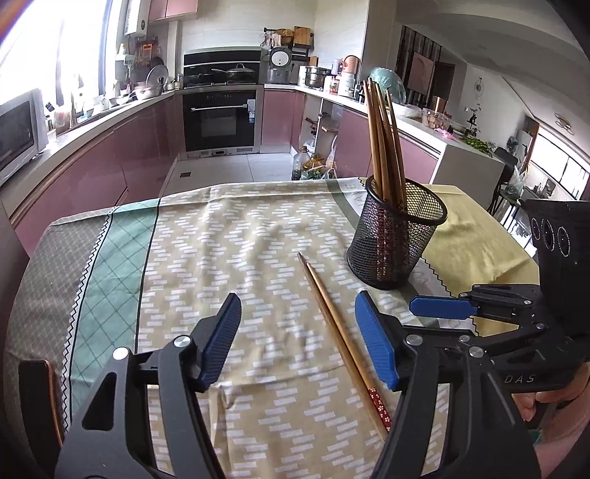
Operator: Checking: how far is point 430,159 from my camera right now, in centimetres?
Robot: Depth: 71.1cm.
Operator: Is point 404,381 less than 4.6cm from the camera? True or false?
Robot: False
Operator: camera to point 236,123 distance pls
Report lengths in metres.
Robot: 2.101m from the camera.
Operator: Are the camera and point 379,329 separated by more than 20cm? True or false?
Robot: False
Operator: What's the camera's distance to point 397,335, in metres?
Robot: 0.080m from the camera.
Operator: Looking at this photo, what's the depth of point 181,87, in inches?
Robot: That's 71.8in.
